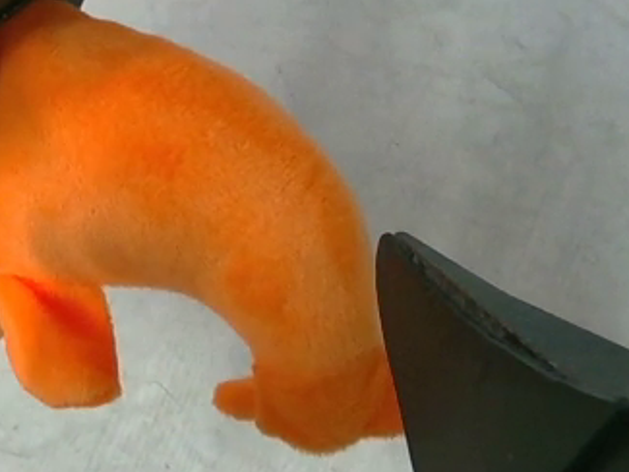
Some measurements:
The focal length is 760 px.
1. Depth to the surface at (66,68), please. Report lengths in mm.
About 154 millimeters
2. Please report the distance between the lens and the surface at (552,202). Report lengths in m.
About 0.339 meters
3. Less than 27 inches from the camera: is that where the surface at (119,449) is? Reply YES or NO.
YES
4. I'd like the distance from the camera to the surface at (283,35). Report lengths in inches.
About 16.7 inches
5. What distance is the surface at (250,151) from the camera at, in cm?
About 15.6 centimeters
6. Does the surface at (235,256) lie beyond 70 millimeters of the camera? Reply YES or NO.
YES
